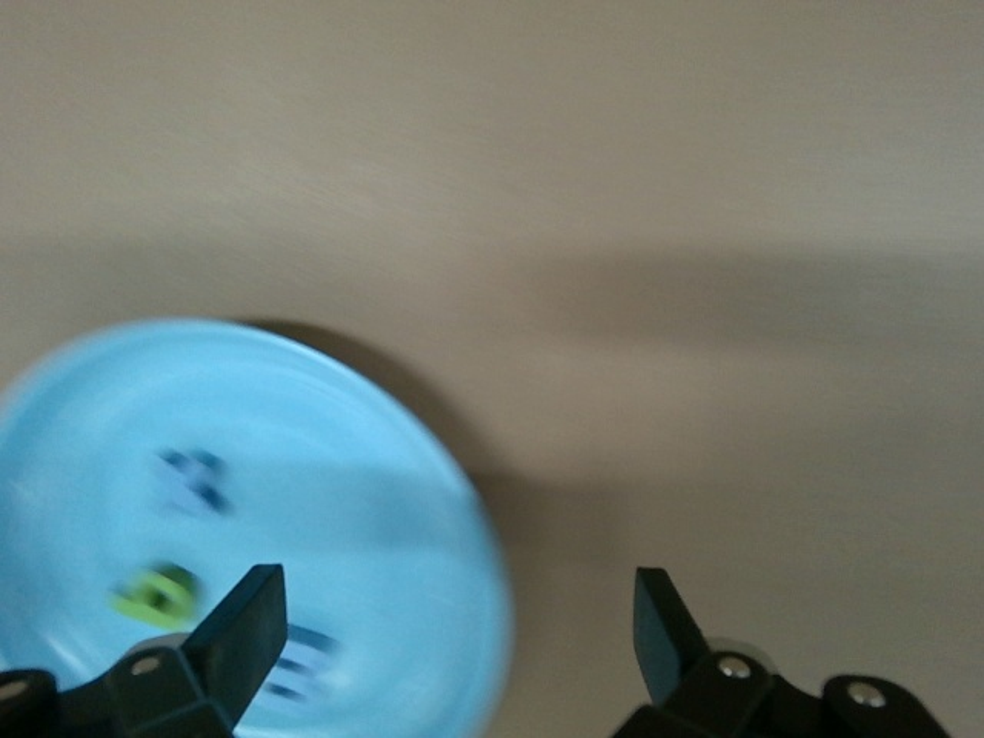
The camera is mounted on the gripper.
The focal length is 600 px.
> Estimate the camera's range to the green letter near (156, 594). No need to be exact.
~23 centimetres
> narrower than 1.5 centimetres, the green letter near (156, 594)?
no
